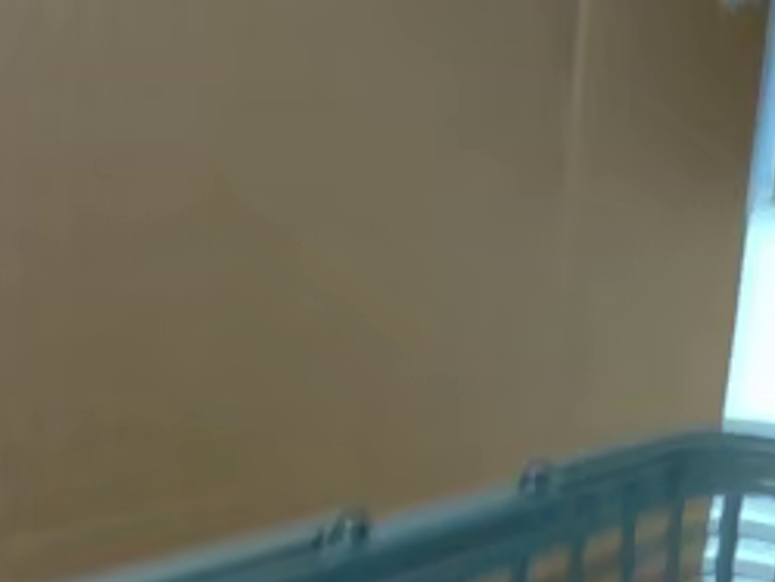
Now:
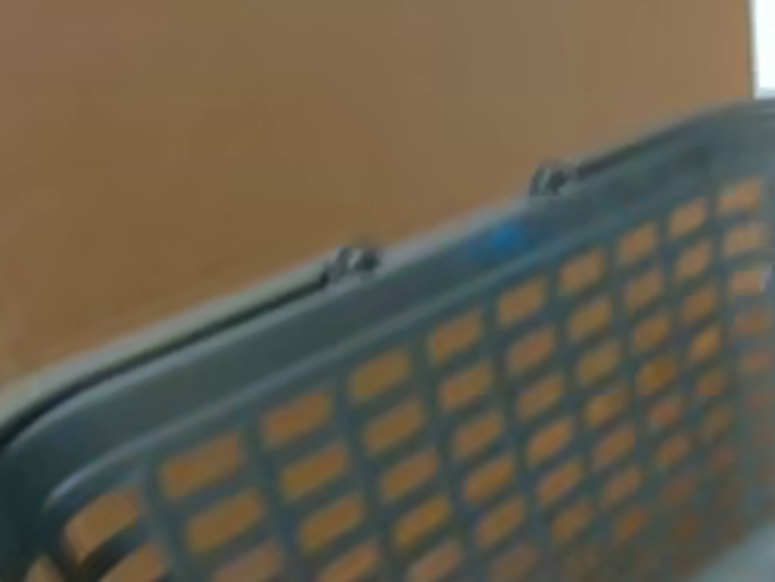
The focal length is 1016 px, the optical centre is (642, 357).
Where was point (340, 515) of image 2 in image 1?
out of view
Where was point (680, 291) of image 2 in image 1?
out of view
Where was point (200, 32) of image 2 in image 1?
[246, 273]
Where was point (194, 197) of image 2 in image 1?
[197, 416]
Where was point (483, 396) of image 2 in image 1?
out of view
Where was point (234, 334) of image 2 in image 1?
out of view
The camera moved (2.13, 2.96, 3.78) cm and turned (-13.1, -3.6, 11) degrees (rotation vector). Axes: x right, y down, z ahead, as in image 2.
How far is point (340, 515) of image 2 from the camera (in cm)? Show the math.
In image 1: out of view, so can't triangulate
Depth by eye ≈ 38.0 cm
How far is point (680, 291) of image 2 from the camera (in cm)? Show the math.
In image 1: out of view, so can't triangulate
Depth by eye ≈ 49.7 cm
